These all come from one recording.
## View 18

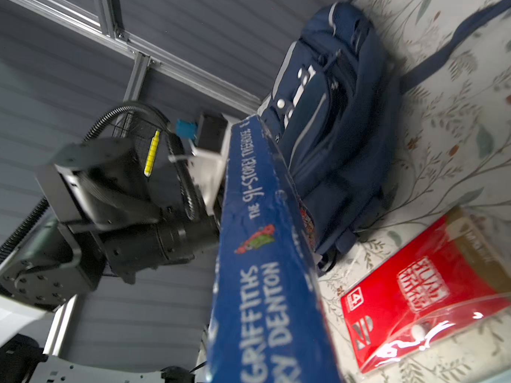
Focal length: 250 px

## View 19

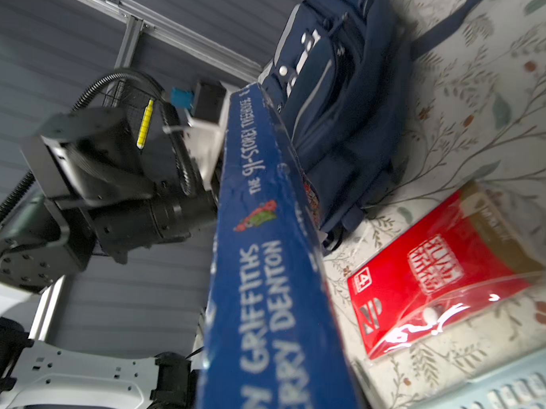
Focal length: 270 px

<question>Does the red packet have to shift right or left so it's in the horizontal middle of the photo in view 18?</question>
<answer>left</answer>
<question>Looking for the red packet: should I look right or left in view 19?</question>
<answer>right</answer>
